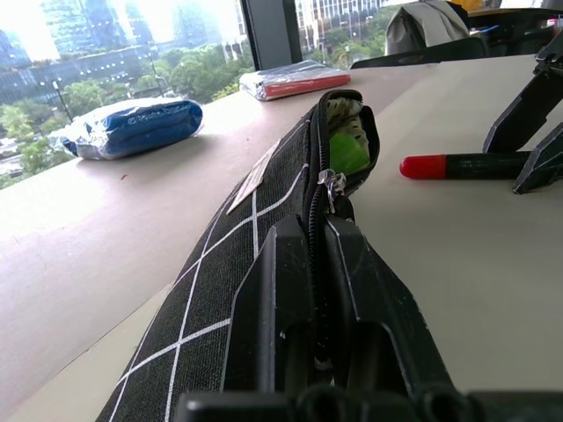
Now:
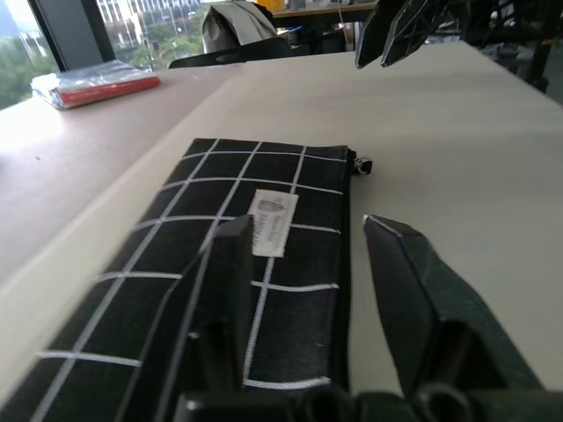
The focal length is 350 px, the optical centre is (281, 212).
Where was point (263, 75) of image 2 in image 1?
[460, 75]
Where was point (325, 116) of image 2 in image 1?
hidden
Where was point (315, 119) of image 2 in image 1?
hidden
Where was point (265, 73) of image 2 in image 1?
[462, 74]
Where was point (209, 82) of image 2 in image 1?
[399, 81]
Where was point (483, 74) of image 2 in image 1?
out of view
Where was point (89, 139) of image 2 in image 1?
[289, 127]
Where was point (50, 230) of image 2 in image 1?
hidden
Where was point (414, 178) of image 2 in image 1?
out of view
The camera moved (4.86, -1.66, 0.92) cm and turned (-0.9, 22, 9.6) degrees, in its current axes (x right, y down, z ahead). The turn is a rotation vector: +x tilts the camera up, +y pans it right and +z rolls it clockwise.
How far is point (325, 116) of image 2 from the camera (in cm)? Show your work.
In image 1: hidden, so can't triangulate
Estimated depth ≈ 36.7 cm
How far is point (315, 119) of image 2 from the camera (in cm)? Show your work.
In image 1: hidden, so can't triangulate
Estimated depth ≈ 36.2 cm
